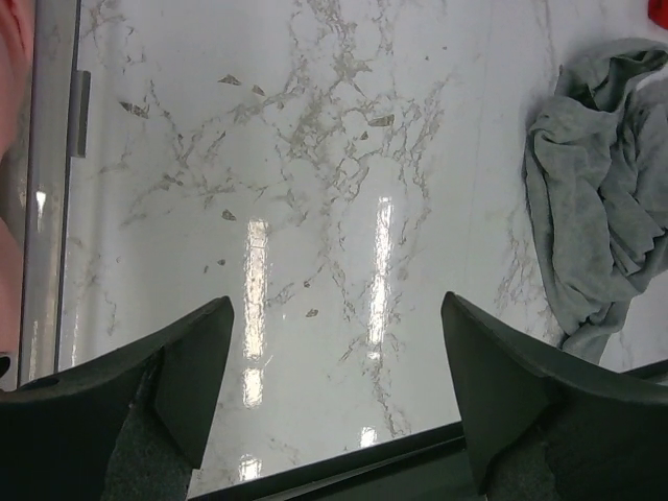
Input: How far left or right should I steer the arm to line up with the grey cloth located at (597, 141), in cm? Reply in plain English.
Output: Centering the tool tip on the grey cloth located at (597, 141) calls for a sideways translation of 28.5 cm right.
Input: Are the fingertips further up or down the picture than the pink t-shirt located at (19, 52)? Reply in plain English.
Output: In the picture, the fingertips appear further down.
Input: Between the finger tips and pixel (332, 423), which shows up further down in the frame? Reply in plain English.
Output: Pixel (332, 423) is further down in the frame.
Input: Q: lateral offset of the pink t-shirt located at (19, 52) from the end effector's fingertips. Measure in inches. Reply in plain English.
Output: I need to move sideways to line up with the pink t-shirt located at (19, 52), and the move is 5.8 in left.
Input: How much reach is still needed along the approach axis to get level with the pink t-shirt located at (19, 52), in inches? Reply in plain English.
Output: The gripper's remaining advance to be level with the pink t-shirt located at (19, 52) is 4.4 in.
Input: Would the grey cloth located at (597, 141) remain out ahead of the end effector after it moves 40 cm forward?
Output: No.
